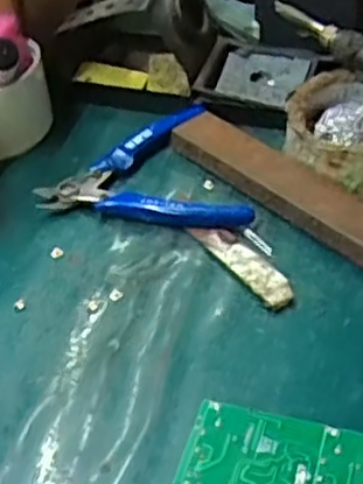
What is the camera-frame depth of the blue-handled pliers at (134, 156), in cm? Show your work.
Opposite edges: (37, 206), (251, 206)
Actual size across the view ≈ 12.9 cm
Size in the image = 251 - 37 = 214 px
Focal length ≈ 790 px
Distance from the camera = focal length * actual size / size in the image = 790 * 12.9 / 214 = 47.6 cm
